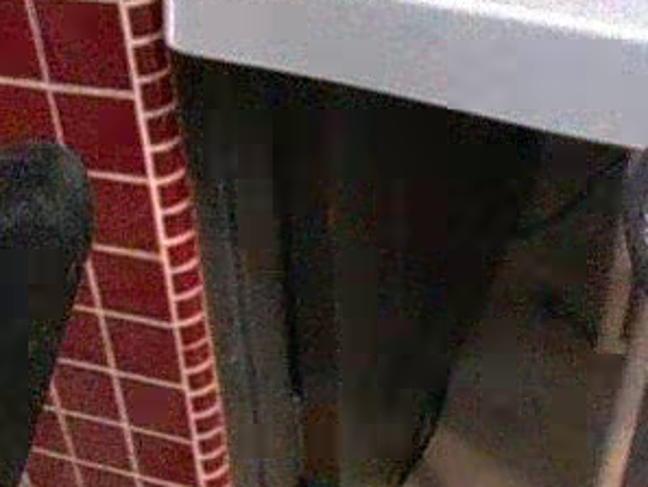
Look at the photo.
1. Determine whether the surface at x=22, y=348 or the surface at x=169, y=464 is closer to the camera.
The surface at x=22, y=348.
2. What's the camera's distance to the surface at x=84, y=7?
38.7 cm.
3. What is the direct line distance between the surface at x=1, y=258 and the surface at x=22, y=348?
0.9 cm.
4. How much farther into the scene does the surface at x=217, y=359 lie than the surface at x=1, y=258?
49.5 cm.
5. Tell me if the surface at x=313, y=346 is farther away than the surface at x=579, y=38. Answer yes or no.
Yes.
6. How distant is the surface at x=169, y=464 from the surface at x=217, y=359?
8.0 cm.
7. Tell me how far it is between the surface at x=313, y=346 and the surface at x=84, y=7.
36.3 cm.
